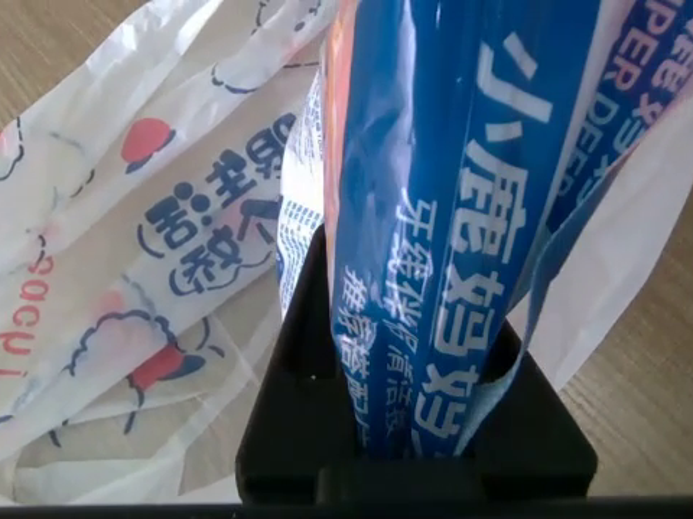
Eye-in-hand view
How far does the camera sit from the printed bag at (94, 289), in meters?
about 0.221 meters
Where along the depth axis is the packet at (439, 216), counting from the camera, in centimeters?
about 5.3 centimeters
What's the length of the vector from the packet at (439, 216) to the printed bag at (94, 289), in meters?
about 0.213 meters
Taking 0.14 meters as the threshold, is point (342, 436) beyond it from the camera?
no
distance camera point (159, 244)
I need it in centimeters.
about 22.6 centimeters
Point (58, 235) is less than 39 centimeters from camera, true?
yes
